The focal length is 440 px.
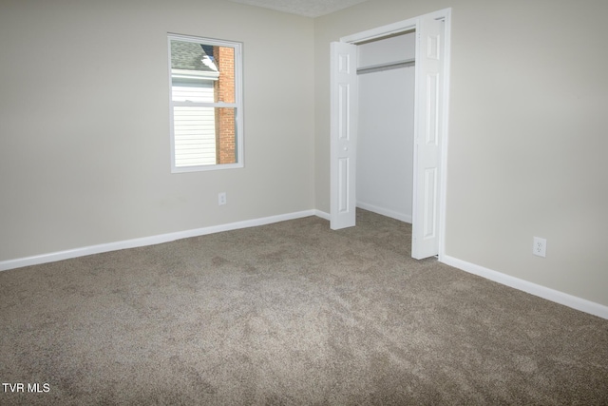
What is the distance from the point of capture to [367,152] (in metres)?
5.87

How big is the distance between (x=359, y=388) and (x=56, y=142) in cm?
326

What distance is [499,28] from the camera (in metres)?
3.22

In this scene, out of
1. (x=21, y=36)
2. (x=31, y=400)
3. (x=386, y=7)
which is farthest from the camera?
(x=386, y=7)

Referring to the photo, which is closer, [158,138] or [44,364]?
[44,364]

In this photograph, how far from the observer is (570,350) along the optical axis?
7.82 ft

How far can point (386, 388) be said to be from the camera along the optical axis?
205cm

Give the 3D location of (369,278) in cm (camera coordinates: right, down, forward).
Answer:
(52, 60, 348)

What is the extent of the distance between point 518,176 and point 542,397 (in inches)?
66.0

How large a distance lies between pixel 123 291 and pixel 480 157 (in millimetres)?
2896

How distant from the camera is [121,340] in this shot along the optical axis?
251cm

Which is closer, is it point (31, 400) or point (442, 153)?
point (31, 400)

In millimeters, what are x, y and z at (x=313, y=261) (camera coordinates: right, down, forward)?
(79, 519, 3863)

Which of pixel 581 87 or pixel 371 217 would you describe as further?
pixel 371 217

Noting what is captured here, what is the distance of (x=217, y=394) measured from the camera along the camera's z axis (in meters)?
2.02

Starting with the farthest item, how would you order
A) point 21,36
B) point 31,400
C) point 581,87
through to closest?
point 21,36, point 581,87, point 31,400

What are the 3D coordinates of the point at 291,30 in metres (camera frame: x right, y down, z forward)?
(-0.15, -1.99, 5.08)

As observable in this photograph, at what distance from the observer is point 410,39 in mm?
5020

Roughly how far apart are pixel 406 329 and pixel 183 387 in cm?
131

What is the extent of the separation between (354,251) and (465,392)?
7.18ft

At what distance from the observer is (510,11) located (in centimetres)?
313

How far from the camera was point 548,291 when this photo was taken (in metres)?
3.06

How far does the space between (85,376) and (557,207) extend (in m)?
3.02
